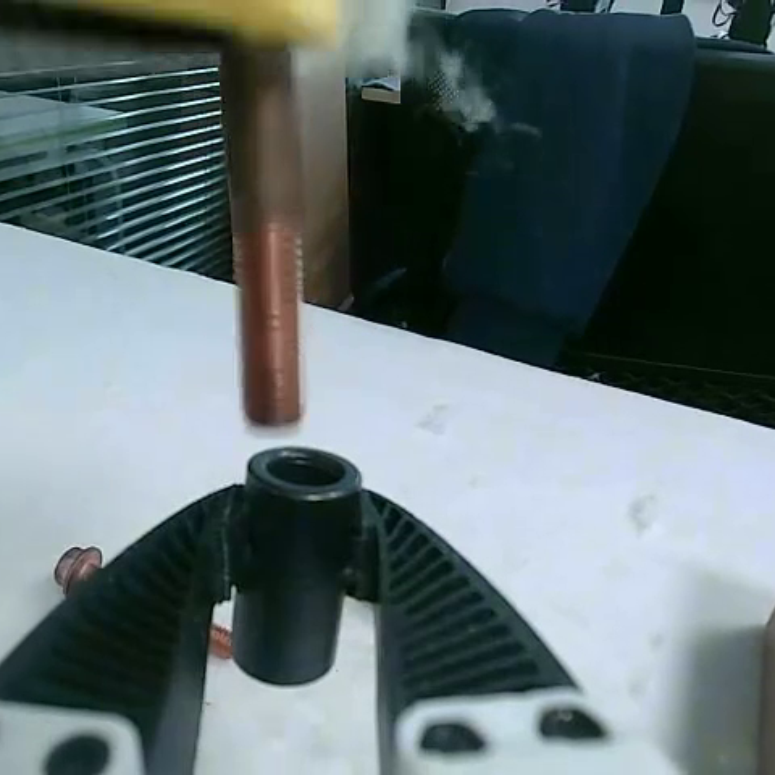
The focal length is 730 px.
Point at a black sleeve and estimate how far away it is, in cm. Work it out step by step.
Location: (297, 559)
Edges: (282, 685), (308, 449)
Span in the image = √((308 − 282)² + (685 − 449)²) = 237 px
True span ≈ 4.3 cm
Distance = focal length × true span ÷ span in the image = 730 × 4.3 ÷ 237 = 13.2 cm
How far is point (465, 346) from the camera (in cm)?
49.8
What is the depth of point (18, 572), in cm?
27.1
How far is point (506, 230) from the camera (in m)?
0.46
